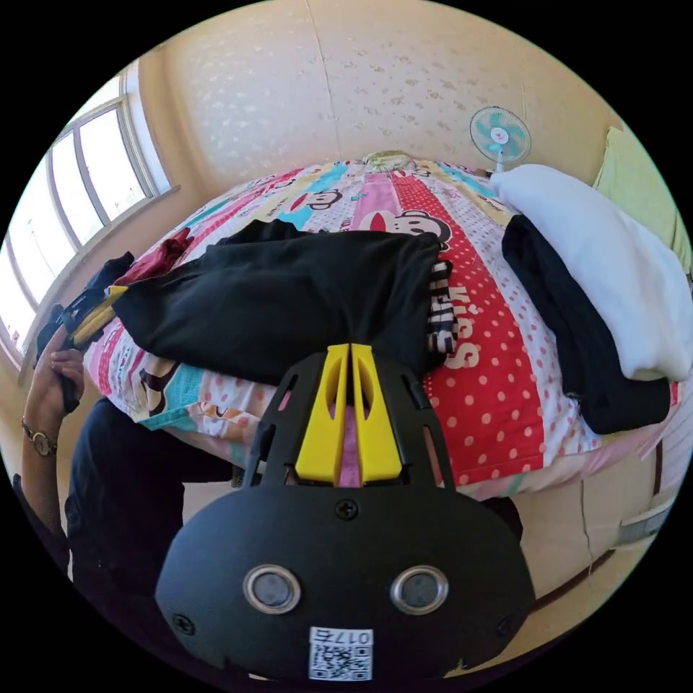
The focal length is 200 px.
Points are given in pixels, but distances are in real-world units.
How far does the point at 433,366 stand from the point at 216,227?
700mm

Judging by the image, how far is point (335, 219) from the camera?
36.0cm

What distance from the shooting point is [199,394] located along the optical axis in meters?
0.153

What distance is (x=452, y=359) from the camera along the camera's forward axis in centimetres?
14.1

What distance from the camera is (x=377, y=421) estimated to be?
0.075 meters

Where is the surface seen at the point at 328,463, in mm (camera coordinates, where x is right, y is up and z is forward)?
(-6, -36, 60)

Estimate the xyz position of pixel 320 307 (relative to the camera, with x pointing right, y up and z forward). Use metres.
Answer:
(-0.022, 0.041, 0.174)

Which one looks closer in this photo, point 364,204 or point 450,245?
point 450,245

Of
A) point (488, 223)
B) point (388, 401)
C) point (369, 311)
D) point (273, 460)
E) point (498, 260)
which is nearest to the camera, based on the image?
point (273, 460)

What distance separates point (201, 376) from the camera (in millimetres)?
162

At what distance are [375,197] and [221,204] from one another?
0.827 meters

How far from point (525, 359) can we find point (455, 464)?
10.7 centimetres

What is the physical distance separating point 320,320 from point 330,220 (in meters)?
0.311

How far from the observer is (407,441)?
6.7cm

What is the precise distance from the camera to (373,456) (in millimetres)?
63

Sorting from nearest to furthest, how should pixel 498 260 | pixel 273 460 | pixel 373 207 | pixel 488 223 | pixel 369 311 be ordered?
pixel 273 460, pixel 369 311, pixel 498 260, pixel 488 223, pixel 373 207

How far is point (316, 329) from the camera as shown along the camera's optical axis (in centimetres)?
16.4

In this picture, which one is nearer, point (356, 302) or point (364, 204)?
point (356, 302)

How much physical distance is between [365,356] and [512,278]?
0.817 feet

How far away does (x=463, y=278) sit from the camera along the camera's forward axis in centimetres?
19.5

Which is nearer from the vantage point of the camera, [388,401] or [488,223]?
[388,401]

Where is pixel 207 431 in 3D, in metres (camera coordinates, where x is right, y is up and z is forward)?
(-0.113, -0.063, 0.137)

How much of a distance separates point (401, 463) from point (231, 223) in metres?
0.676
